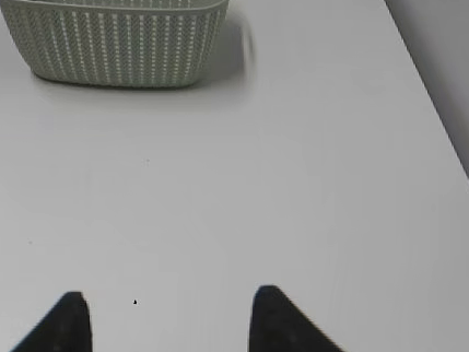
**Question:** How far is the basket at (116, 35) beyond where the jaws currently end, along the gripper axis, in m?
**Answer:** Looking down the gripper's axis, the fingertips are behind the basket at (116, 35) by 0.378 meters.

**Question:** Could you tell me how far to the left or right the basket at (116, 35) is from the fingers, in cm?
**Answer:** The left-right offset of the basket at (116, 35) with respect to the end effector is 4.0 centimeters left.

